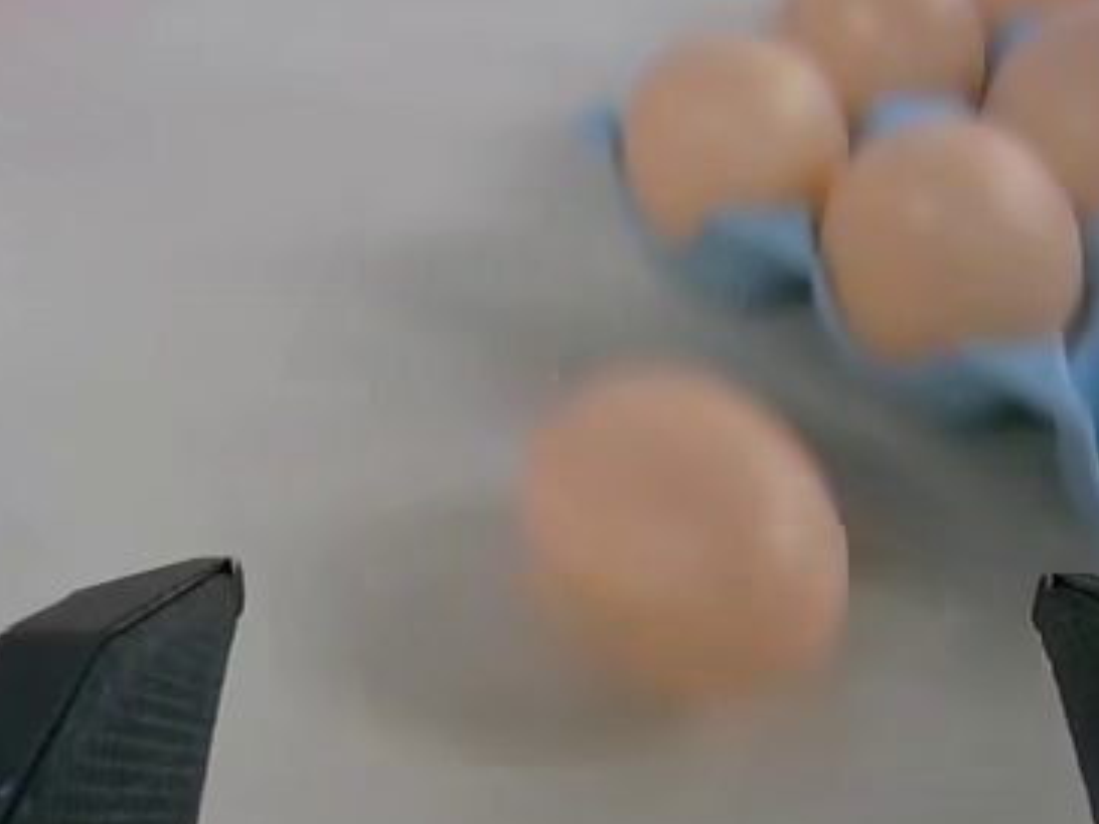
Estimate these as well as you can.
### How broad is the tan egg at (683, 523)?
About 0.038 metres across.

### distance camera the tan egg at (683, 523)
0.143 metres or so.

